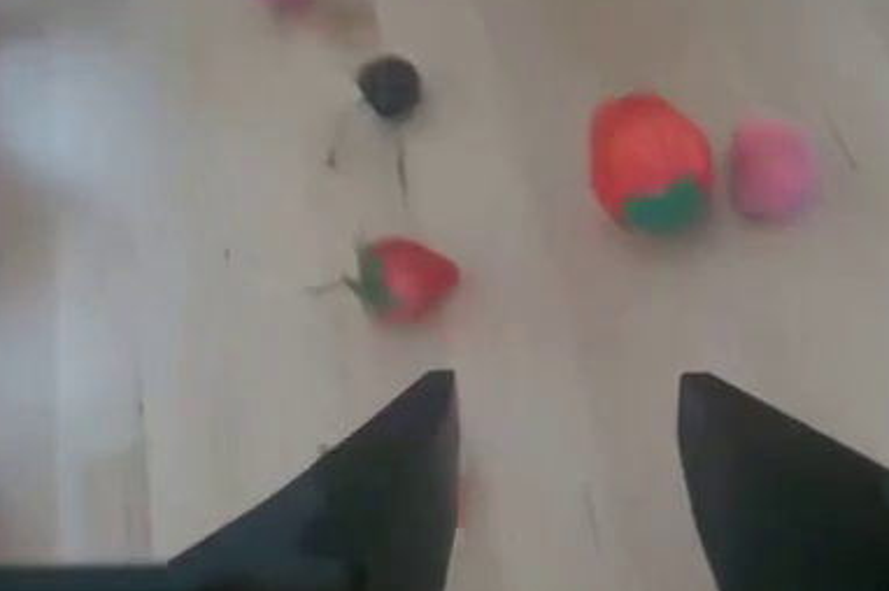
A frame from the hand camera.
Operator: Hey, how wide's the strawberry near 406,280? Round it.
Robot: 3 cm
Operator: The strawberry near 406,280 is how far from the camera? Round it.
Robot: 27 cm
